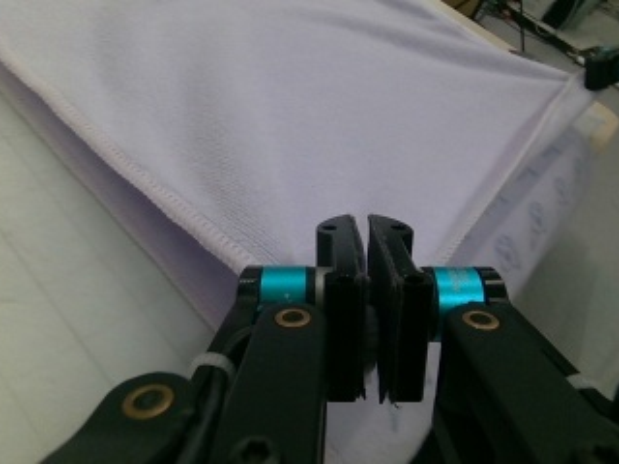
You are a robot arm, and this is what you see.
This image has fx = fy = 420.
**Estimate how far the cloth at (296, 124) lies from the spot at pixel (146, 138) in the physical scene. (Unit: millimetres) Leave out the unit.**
85

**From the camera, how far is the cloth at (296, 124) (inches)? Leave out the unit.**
9.6

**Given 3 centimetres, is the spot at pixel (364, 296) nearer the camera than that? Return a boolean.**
false

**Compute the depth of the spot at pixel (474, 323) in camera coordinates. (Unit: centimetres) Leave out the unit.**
7.0

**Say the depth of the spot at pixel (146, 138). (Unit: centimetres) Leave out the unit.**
19.8

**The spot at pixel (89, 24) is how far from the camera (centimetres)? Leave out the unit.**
23.5

